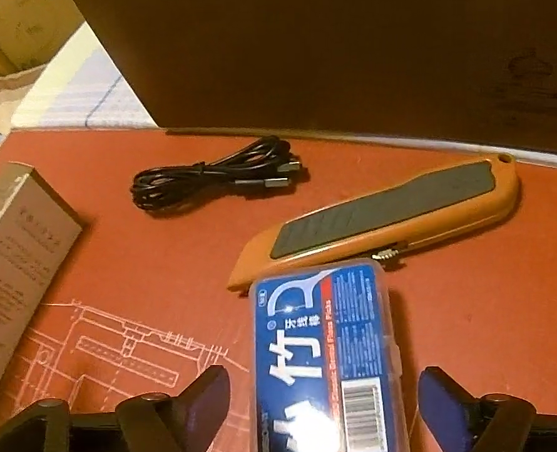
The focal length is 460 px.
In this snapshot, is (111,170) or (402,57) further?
(111,170)

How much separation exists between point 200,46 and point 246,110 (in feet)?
0.169

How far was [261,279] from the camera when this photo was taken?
0.624ft

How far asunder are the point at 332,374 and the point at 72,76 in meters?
0.385

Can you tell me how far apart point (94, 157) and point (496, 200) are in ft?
0.882

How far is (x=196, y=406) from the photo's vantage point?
0.104m

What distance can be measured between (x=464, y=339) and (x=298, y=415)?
0.254 feet

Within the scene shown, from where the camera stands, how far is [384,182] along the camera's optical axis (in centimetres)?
23.5

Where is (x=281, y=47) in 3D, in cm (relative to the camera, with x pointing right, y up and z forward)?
(0.0, 8.6, 21.4)

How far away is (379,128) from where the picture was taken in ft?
0.802

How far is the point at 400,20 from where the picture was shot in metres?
0.178

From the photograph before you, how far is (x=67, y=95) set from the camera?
0.388m

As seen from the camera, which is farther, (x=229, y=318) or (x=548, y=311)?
(x=229, y=318)

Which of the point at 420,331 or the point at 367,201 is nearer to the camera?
the point at 420,331

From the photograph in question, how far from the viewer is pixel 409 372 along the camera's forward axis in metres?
0.179

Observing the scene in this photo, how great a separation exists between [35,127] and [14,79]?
965 millimetres

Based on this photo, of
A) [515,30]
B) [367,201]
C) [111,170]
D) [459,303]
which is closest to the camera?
[515,30]

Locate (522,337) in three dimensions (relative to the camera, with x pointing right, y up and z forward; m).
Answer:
(0.100, -0.045, 0.170)

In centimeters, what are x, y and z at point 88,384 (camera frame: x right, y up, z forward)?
(-10.1, -8.0, 22.0)

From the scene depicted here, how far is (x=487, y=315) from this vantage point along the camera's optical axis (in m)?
0.181

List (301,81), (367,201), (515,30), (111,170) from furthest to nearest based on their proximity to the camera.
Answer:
(111,170) → (301,81) → (367,201) → (515,30)

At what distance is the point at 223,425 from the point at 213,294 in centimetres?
6.6

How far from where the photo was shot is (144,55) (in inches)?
9.70
